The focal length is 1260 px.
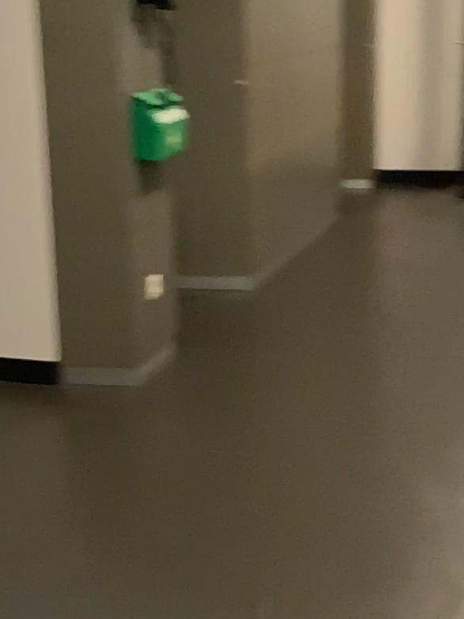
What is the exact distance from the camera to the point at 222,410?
175 inches

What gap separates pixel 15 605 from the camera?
305cm

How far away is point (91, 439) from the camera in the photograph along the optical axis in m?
4.18

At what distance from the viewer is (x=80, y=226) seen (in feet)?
15.1

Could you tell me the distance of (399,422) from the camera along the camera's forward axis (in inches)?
168
